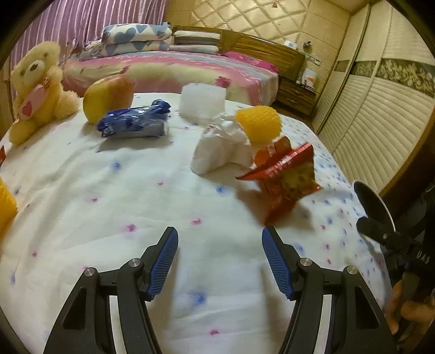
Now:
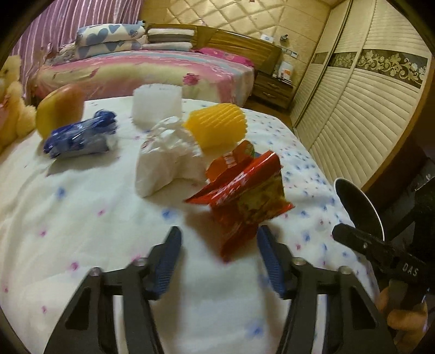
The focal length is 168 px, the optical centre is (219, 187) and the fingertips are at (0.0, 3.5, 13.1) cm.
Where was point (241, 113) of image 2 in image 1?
[277, 115]
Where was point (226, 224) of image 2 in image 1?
[275, 193]
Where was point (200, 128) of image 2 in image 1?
[246, 124]
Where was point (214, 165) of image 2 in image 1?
[260, 154]
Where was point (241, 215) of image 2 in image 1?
[283, 190]
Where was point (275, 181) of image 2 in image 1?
[308, 167]
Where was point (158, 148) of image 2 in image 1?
[218, 134]
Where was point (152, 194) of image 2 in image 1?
[207, 172]
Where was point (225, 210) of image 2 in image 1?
[274, 183]
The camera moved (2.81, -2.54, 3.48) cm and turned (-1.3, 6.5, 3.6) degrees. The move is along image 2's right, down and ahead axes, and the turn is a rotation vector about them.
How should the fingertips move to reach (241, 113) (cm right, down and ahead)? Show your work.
Match in image 1: (277, 115)
Lens distortion: too large to triangulate
Estimated depth ~ 21.7 cm
Right of the camera ~ 2.9 cm
Down from the camera ~ -10.1 cm
From the fingertips = (right, down, depth) - fingertips = (2.9, -10.1, 21.7) - (0.0, 3.5, 13.1) = (2.9, -13.6, 8.6) cm
Is that point where the fingertips would close? no
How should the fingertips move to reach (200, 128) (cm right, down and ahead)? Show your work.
Match in image 1: (246, 124)
Lens distortion: too large to triangulate
Estimated depth ~ 19.0 cm
Right of the camera ~ -2.3 cm
Down from the camera ~ -6.9 cm
From the fingertips = (right, down, depth) - fingertips = (-2.3, -6.9, 19.0) - (0.0, 3.5, 13.1) = (-2.3, -10.4, 5.9) cm
Is that point where the fingertips would close? no
